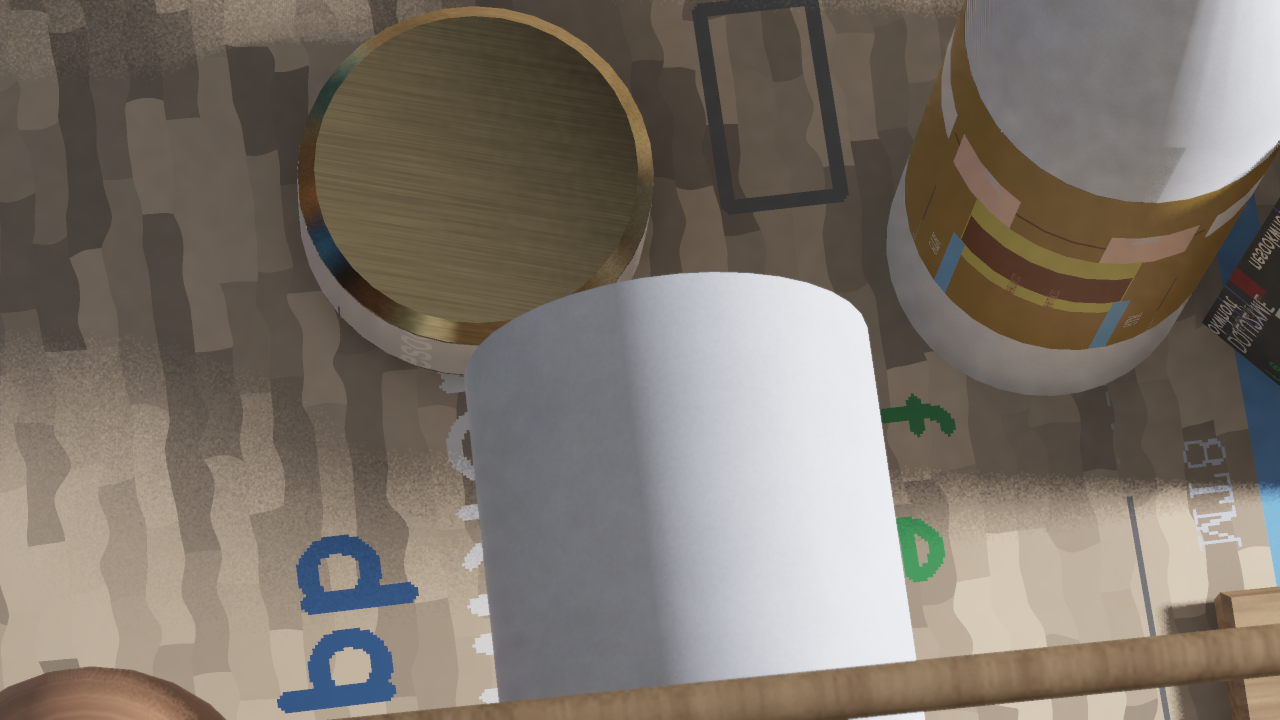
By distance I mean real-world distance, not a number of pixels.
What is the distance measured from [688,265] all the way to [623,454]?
0.333 meters

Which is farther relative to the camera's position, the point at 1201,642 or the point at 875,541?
the point at 875,541

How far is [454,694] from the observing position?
1.055 m

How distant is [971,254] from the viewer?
3.322 feet

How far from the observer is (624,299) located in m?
0.768

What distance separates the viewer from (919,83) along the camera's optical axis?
3.625 ft

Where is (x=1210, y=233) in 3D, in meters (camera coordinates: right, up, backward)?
(0.126, 0.028, -0.981)

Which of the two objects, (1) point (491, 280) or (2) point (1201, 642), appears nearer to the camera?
(2) point (1201, 642)

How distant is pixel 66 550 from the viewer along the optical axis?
3.474ft

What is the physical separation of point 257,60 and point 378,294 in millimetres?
84

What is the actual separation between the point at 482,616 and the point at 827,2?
180 mm

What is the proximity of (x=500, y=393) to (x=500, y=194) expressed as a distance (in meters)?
0.279

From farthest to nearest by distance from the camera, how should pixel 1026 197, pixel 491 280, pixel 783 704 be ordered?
pixel 491 280
pixel 1026 197
pixel 783 704

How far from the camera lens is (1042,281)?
1.001 m

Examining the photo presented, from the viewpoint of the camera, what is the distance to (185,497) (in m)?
1.064

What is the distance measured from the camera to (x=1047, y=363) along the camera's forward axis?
3.469ft

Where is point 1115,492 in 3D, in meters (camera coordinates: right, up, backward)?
(0.115, -0.032, -1.078)

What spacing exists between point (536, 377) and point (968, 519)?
320 millimetres

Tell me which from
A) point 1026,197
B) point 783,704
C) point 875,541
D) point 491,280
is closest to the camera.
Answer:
point 783,704

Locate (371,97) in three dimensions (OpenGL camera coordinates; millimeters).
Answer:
(-64, 63, -1058)

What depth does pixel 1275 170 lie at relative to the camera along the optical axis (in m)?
1.104

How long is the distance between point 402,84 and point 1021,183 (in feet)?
0.577

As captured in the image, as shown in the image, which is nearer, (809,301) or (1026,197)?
(809,301)
